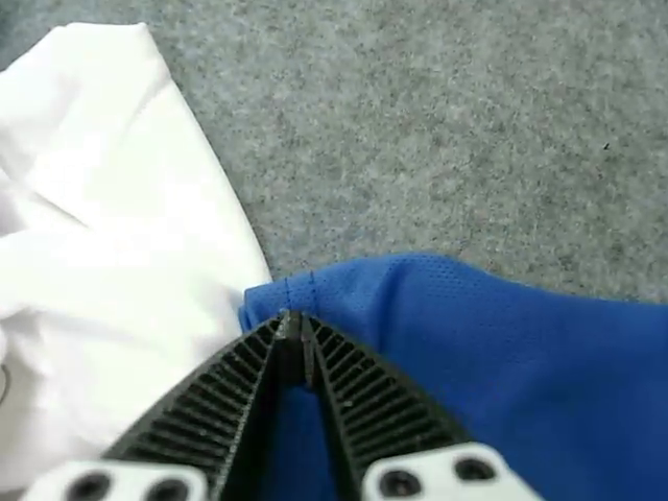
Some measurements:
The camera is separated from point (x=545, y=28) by 163 millimetres.
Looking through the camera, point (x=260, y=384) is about 100 millimetres away.
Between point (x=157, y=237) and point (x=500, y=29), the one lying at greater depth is point (x=500, y=29).
